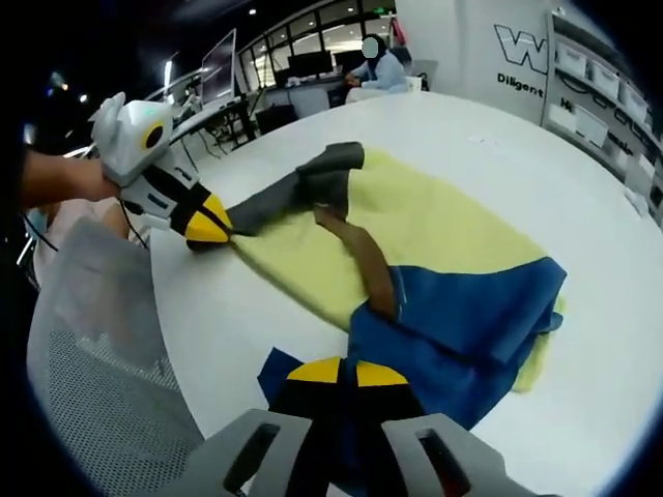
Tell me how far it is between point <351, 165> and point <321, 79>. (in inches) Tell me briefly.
Around 103.3 inches, point to point.
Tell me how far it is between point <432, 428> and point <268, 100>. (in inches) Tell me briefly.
Around 121.5 inches, point to point.
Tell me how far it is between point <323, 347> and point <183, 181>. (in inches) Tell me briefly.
Around 8.4 inches, point to point.
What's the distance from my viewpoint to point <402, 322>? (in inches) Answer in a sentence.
It's about 5.2 inches away.
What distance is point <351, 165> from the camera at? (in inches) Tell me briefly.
Depth: 9.2 inches.
